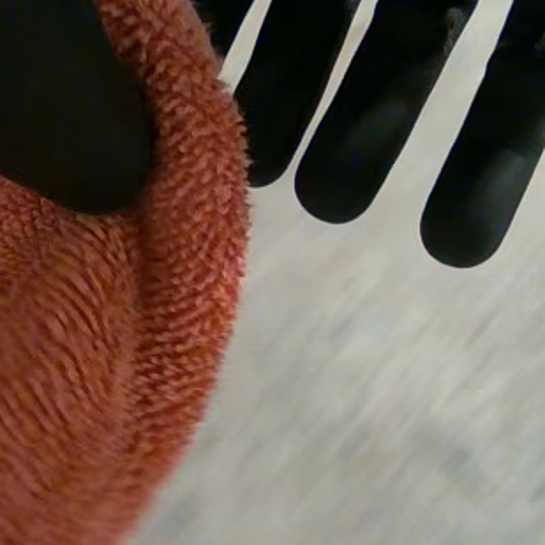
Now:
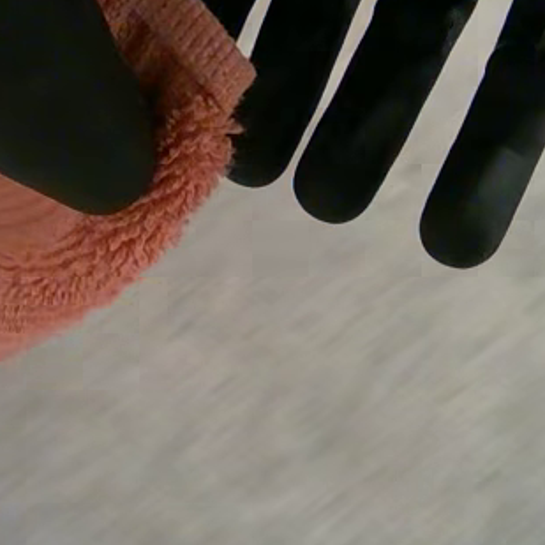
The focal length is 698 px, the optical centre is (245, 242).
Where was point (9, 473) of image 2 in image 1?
out of view
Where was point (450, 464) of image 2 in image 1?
out of view
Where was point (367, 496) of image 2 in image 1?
out of view
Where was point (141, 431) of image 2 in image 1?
out of view
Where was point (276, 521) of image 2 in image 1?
out of view
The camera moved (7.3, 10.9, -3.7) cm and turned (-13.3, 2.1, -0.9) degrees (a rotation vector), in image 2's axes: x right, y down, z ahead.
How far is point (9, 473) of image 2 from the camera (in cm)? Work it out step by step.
Same point in image 1: out of view, so can't triangulate
Depth by eye ≈ 48.6 cm
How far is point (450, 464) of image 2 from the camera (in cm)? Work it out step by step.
Same point in image 1: out of view, so can't triangulate
Depth by eye ≈ 50.2 cm
